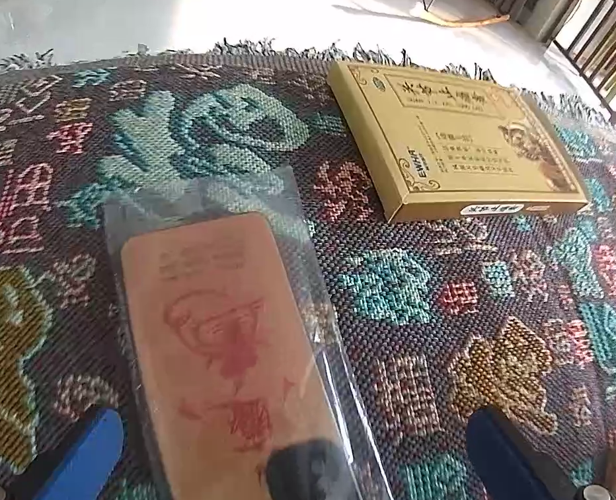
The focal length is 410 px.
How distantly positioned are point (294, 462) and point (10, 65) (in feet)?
1.140

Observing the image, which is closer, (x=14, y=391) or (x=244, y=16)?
(x=14, y=391)

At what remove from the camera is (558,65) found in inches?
71.27

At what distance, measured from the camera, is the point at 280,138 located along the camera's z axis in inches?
9.50

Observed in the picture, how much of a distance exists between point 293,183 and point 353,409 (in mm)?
126

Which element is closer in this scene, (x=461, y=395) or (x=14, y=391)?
(x=14, y=391)

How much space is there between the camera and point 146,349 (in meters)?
0.153

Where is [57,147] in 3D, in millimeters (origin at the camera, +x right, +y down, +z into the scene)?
(-149, -66, 207)

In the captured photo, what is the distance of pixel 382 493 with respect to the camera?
0.496 feet

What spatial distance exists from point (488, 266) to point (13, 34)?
1775 millimetres

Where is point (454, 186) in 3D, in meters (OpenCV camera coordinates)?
(0.086, -0.038, 0.227)

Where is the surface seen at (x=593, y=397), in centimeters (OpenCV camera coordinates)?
(18.5, 8.8, 20.1)

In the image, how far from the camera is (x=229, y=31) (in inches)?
49.22

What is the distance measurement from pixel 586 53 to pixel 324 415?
249.6 centimetres

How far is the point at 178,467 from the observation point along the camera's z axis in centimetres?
13.3

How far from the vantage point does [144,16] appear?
123.7 centimetres

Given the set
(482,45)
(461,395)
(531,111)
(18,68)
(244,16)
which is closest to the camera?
(461,395)

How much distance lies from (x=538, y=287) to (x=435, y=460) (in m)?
0.132

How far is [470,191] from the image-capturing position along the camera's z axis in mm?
230

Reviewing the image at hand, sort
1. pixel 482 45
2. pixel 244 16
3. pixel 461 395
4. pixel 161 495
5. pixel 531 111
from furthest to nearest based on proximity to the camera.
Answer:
1. pixel 482 45
2. pixel 244 16
3. pixel 531 111
4. pixel 461 395
5. pixel 161 495

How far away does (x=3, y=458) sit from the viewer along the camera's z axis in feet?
0.399

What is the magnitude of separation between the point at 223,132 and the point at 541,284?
0.726 feet

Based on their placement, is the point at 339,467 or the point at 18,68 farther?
the point at 18,68
